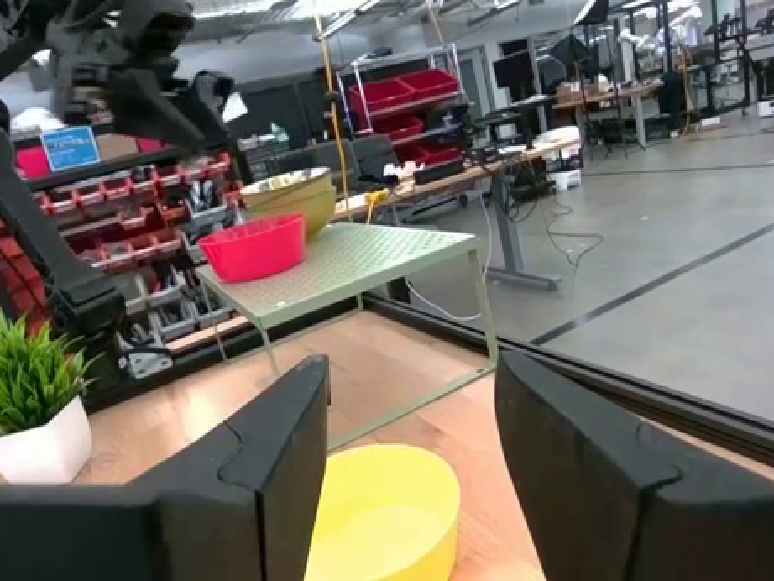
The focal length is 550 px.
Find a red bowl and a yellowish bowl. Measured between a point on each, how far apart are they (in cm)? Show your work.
Red bowl: at (254, 244), depth ≈ 54.7 cm
Yellowish bowl: at (289, 195), depth ≈ 66.3 cm
Difference in the image plane ≈ 7.0 cm
Depth difference = 66.3 - 54.7 = 11.6 cm
Total distance = √(difference in the image plane² + depth difference²) = √(7.0² + 11.6²) = 13.5 cm
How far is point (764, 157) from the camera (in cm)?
383.7
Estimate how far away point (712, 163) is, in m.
3.994
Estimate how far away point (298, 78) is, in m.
4.267
